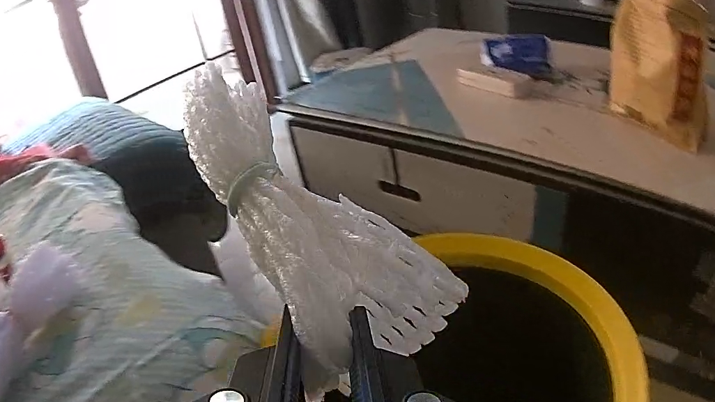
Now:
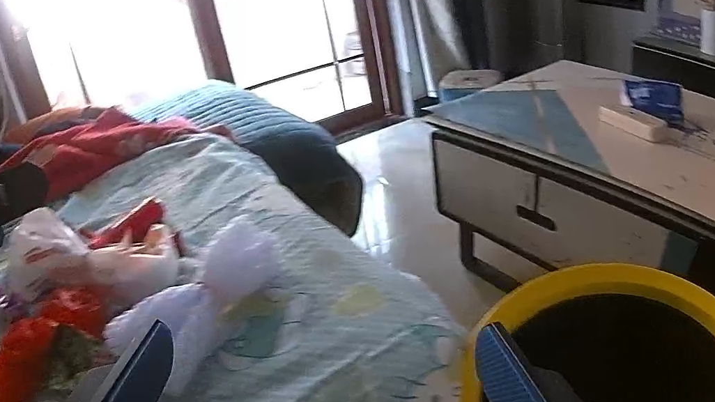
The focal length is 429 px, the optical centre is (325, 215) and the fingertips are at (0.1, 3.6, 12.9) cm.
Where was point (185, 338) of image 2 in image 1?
out of view
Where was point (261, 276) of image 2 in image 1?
[62, 297]
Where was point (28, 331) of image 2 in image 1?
out of view
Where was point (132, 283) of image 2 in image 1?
out of view
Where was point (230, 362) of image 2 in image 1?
[37, 381]
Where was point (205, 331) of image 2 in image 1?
[7, 356]
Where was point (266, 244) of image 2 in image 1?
[61, 266]
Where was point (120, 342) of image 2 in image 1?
out of view
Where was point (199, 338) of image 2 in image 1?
[3, 362]
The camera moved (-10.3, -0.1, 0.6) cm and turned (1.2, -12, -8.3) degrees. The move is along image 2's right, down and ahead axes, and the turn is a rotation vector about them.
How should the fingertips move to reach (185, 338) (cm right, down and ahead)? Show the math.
Match in image 1: out of view, so can't triangulate
Depth by eye: about 24.9 cm
Right of the camera: about -8.7 cm
Down from the camera: about 7.6 cm
From the fingertips = (right, down, depth) - fingertips = (-8.7, 7.6, 24.9) - (0.1, 3.6, 12.9) = (-8.8, 4.0, 12.0) cm
Is that point where the fingertips would close? no
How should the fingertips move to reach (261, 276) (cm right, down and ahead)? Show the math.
Match in image 1: (62, 297)
Lens distortion: too large to triangulate
Depth by eye: about 31.3 cm
Right of the camera = (x - centre x) * depth / focal length = (261 - 325) * 31.3 / 429 = -4.7 cm
Down from the camera = (y - centre y) * depth / focal length = (276 - 215) * 31.3 / 429 = 4.5 cm
From the fingertips = (right, down, depth) - fingertips = (-4.7, 4.5, 31.3) - (0.1, 3.6, 12.9) = (-4.8, 0.9, 18.4) cm
Is that point where the fingertips would close? no
